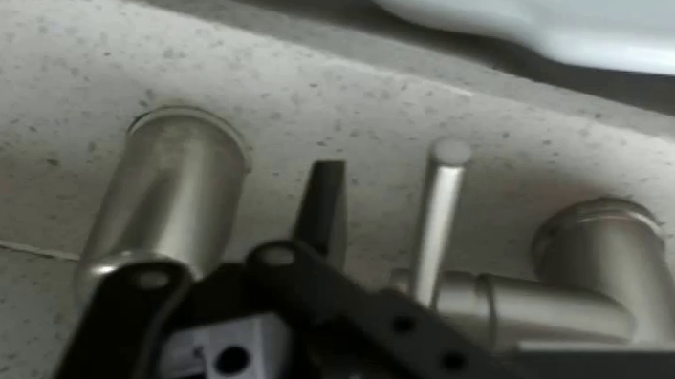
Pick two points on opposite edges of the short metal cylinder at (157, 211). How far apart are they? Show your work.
Physical span ~ 4.2 cm
Edges: (106, 192), (229, 238)
Span in pixels = sqrt((229 - 106)**2 + (238 - 192)**2) = 131 px
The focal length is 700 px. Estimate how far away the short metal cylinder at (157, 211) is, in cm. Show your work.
Depth = focal length * physical span / span in pixels = 700 * 4.2 / 131 = 22.4 cm
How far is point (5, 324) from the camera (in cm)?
26.1
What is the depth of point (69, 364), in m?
0.089
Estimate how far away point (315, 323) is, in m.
0.095
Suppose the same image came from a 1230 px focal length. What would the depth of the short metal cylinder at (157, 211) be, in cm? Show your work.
Depth = focal length * physical span / span in pixels = 1230 * 4.2 / 131 = 39.4 cm
